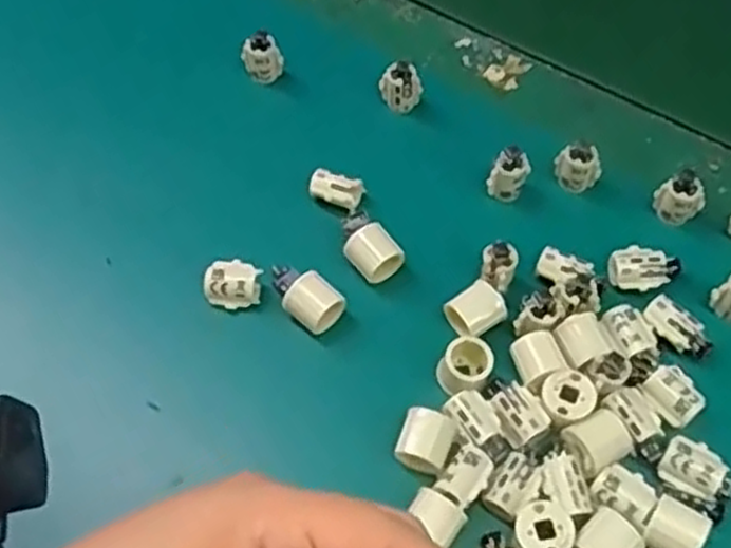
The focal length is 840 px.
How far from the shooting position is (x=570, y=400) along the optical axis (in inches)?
12.49

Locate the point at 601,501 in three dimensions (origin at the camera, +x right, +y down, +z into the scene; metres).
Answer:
(0.085, 0.082, 0.302)

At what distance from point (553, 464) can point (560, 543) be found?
0.03 meters

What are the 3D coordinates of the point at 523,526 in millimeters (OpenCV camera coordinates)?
(55, 88, 292)

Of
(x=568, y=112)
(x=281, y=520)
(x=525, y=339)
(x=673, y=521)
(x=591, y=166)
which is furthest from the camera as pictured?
(x=568, y=112)

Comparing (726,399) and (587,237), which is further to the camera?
(587,237)

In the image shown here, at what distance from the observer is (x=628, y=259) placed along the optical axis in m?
0.36

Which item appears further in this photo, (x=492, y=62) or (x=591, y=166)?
(x=492, y=62)

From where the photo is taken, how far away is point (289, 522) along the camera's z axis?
0.668ft

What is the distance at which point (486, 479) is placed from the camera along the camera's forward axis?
1.003ft

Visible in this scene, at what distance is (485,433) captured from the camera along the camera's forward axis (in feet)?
1.03

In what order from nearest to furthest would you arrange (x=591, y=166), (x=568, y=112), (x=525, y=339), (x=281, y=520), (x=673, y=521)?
(x=281, y=520) → (x=673, y=521) → (x=525, y=339) → (x=591, y=166) → (x=568, y=112)

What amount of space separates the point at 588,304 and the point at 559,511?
0.09 m

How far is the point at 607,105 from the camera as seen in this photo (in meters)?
0.43

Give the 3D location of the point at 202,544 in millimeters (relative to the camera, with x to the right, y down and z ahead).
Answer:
(-39, 64, 199)

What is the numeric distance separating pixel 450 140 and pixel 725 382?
6.68 inches

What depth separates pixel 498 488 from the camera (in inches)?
11.99

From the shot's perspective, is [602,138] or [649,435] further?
[602,138]

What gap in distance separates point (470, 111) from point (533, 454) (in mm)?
187

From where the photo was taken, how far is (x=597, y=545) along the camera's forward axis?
0.29 m

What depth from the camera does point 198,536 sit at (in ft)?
0.66

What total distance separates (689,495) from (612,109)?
0.20 m

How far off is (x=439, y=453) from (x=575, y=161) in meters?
0.15
